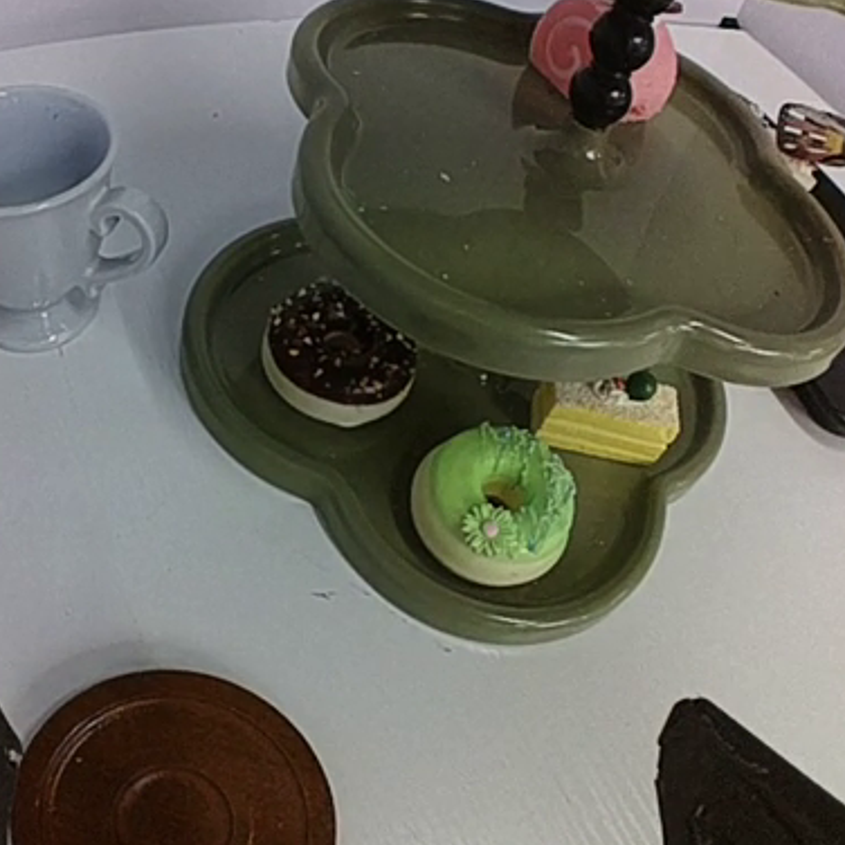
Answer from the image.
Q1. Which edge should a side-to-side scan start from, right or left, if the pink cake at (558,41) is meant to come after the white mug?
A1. left

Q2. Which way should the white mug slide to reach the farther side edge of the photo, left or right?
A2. right

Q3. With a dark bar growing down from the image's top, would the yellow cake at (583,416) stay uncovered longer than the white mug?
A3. yes

